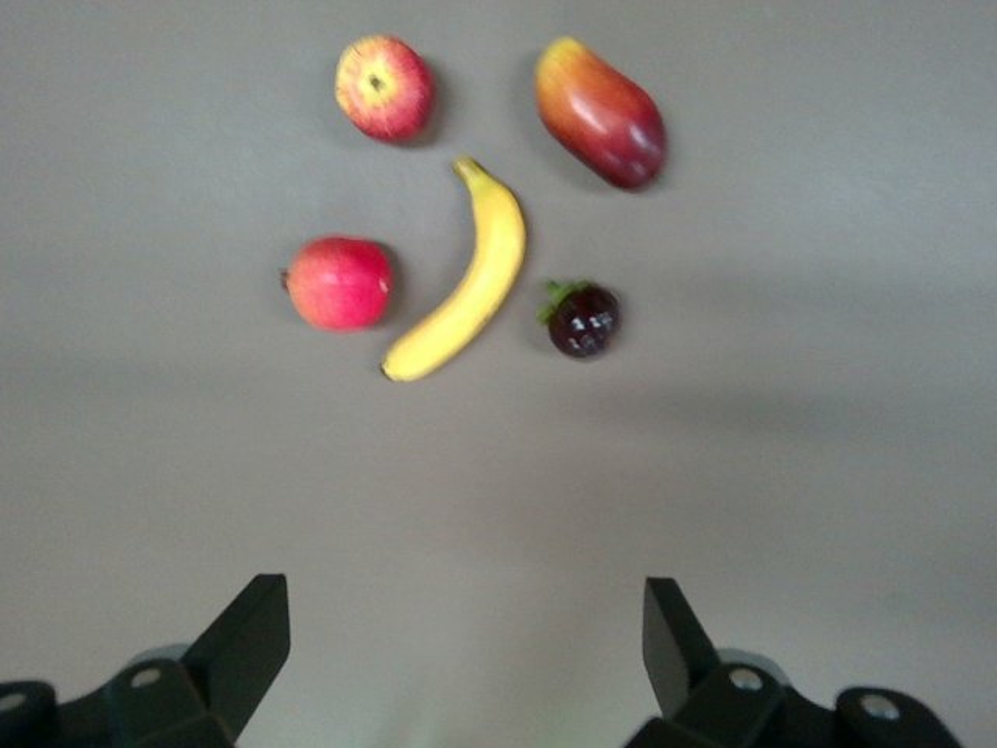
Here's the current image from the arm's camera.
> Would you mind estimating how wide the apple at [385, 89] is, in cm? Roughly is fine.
About 7 centimetres, judging by the image.
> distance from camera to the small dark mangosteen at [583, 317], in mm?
Close to 465 millimetres.
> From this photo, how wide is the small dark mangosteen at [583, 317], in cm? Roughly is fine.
Looks like 6 centimetres.
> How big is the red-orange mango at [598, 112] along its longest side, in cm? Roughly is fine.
I'd guess 12 centimetres.
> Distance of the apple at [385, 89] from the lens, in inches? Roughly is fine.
17 inches, roughly.
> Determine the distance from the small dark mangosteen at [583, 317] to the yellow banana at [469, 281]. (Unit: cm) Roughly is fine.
Roughly 9 centimetres in a straight line.
